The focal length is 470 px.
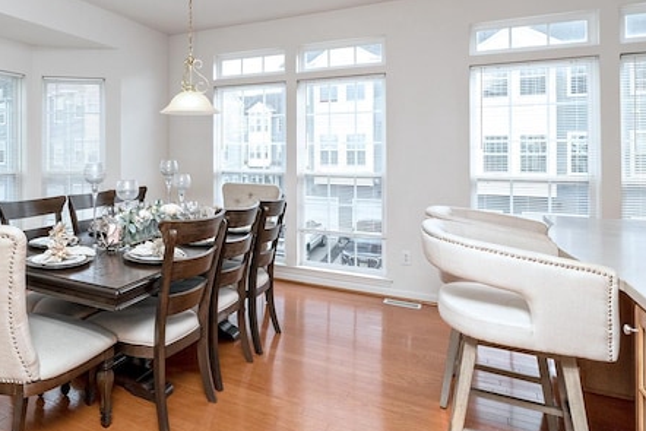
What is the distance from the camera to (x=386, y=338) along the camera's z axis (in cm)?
352

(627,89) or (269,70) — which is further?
(269,70)

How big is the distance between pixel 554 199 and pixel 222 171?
3.32 meters

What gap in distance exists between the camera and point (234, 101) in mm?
5240

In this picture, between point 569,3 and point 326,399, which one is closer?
point 326,399

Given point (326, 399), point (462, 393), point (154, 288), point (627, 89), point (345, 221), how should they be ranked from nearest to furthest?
point (462, 393) < point (154, 288) < point (326, 399) < point (627, 89) < point (345, 221)

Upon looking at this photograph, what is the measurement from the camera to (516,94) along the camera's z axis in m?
4.24

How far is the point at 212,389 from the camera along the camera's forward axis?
2.43 m

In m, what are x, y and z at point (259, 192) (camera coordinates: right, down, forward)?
(-0.58, -0.21, 4.16)

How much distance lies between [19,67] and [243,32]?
226 cm

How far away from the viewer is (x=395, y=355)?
3.19m

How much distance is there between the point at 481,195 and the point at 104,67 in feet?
13.0

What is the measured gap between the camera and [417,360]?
123 inches

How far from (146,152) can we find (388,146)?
2.69m

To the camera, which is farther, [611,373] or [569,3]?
[569,3]

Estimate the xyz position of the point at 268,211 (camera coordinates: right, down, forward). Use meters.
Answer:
(-0.37, -0.03, 3.08)

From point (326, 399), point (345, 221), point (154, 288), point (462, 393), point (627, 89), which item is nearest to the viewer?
point (462, 393)

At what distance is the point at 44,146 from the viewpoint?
448cm

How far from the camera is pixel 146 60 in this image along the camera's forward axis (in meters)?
5.10

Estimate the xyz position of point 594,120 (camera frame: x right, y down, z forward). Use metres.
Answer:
(2.17, -0.76, 4.05)

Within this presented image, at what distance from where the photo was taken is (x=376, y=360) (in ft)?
10.2

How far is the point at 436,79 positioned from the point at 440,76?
0.14ft

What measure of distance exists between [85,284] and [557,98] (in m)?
3.90
